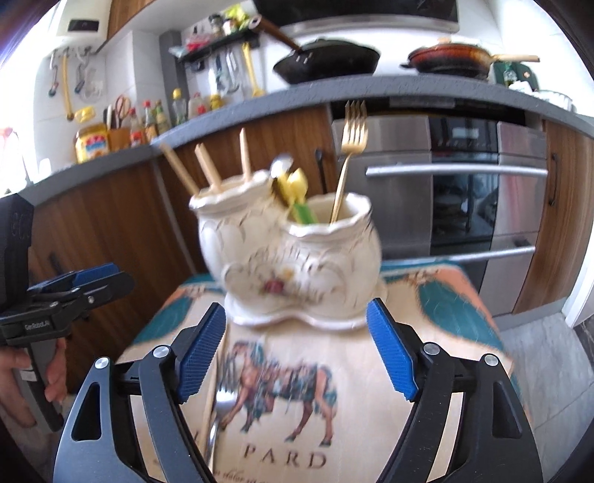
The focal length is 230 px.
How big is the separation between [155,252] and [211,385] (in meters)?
0.468

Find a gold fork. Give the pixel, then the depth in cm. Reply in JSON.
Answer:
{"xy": [351, 145], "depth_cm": 22.0}

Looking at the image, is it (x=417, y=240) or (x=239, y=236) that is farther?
(x=417, y=240)

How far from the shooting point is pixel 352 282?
18.0 cm

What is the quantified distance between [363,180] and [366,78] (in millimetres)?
213

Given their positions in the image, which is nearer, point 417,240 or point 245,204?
point 245,204

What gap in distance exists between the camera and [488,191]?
15.23 inches

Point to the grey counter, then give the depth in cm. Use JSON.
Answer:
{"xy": [371, 88], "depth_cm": 33.5}

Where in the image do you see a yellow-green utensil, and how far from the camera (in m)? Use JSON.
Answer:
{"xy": [297, 189], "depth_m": 0.212}

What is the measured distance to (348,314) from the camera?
7.97 inches

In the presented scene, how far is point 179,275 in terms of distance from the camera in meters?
0.610

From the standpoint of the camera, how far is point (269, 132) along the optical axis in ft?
1.444

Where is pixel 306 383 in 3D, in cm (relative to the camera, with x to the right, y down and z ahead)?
(0.8, 12.0, 17.3)

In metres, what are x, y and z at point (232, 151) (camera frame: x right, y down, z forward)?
(-0.146, -0.215, 0.475)

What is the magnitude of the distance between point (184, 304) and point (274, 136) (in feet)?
1.204

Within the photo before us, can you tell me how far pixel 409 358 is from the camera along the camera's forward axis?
0.065 m

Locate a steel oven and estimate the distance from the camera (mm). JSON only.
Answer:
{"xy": [463, 185], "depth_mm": 400}

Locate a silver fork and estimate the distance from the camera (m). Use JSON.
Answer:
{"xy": [219, 412], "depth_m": 0.152}

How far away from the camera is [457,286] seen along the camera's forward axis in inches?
8.85

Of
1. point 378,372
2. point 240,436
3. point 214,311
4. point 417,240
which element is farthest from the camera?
point 417,240

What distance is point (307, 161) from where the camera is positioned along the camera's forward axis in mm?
457

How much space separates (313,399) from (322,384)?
0.016 meters
